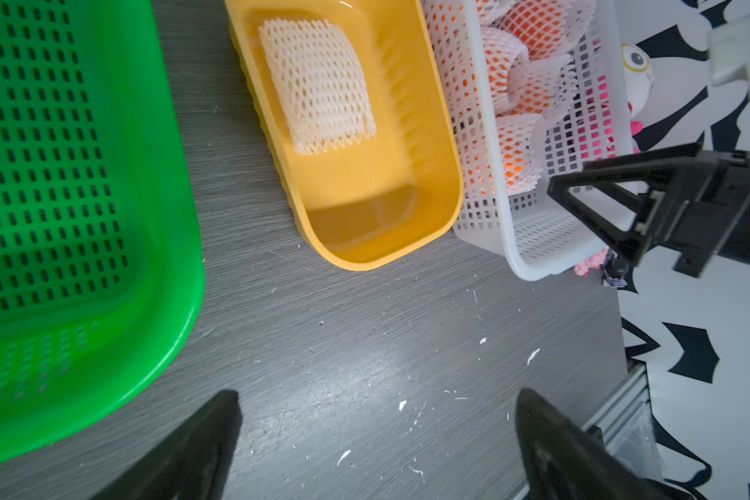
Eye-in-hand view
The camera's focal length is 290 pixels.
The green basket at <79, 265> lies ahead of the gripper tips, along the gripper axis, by 4 inches.
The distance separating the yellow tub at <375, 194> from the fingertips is 9 inches.
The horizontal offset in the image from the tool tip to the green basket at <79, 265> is 8 inches to the left.
